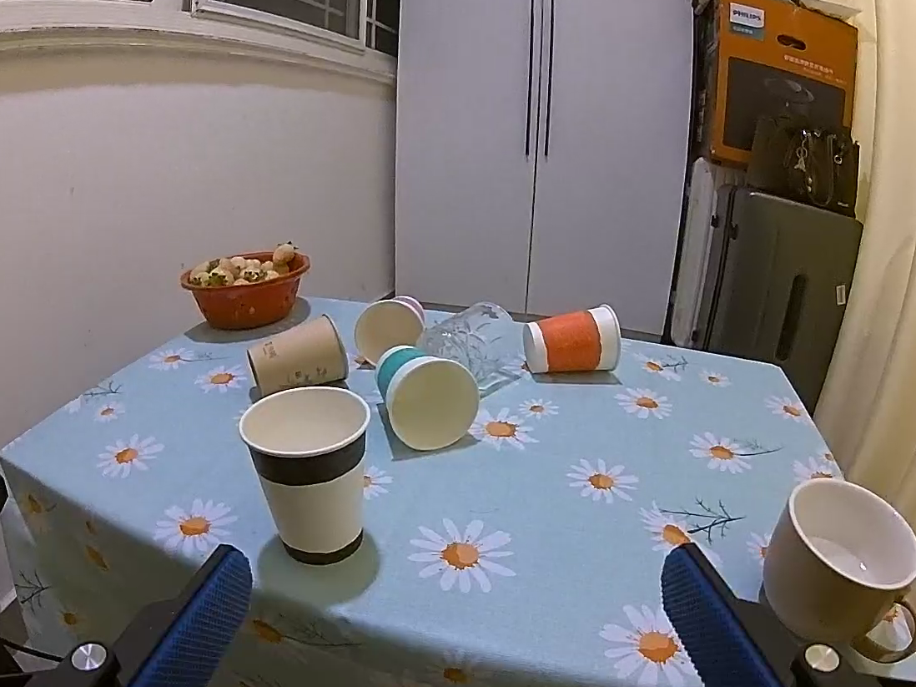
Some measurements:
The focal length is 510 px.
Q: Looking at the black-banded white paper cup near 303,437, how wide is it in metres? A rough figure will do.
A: 0.06 m.
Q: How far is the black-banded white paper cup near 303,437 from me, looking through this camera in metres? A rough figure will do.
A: 0.29 m.
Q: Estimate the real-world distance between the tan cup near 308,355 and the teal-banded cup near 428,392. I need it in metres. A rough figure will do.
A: 0.15 m.
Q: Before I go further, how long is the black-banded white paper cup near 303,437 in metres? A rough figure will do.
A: 0.11 m.
